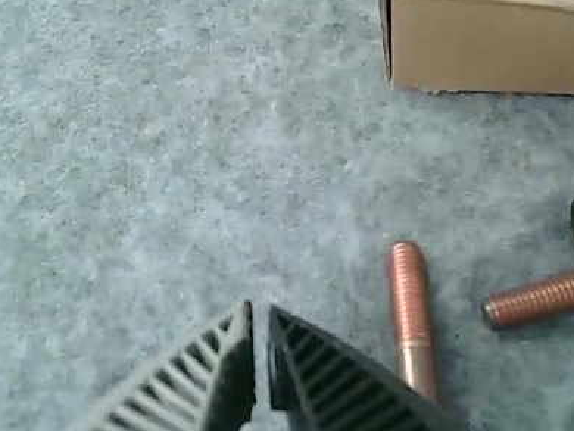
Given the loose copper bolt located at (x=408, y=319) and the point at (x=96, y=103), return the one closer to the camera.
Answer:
the loose copper bolt located at (x=408, y=319)
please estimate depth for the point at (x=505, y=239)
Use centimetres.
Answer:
around 17 cm
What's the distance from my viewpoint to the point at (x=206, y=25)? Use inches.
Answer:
around 9 in
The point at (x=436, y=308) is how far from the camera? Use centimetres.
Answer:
around 17 cm
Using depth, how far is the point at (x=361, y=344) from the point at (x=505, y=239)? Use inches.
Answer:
around 2 in
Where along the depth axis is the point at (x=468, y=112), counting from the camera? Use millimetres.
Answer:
around 187 mm
